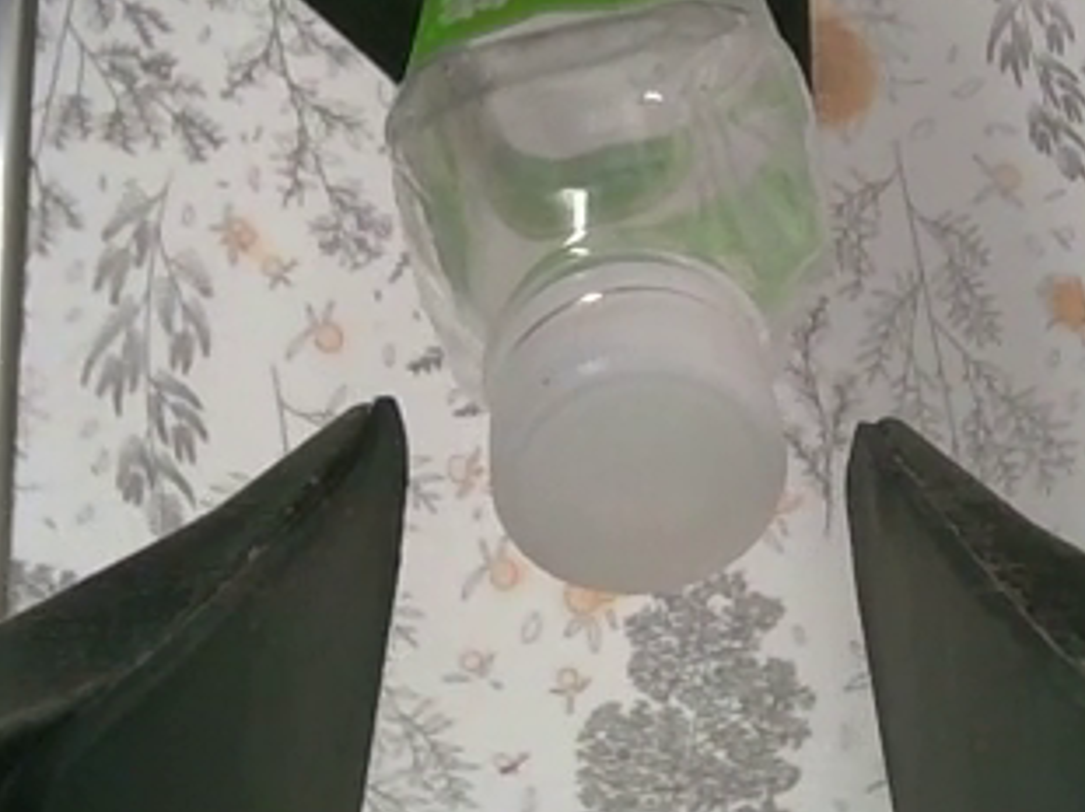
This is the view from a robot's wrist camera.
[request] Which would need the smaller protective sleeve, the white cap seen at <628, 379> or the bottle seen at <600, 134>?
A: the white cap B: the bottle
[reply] A
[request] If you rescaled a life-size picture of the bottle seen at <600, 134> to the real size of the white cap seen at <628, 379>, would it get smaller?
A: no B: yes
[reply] B
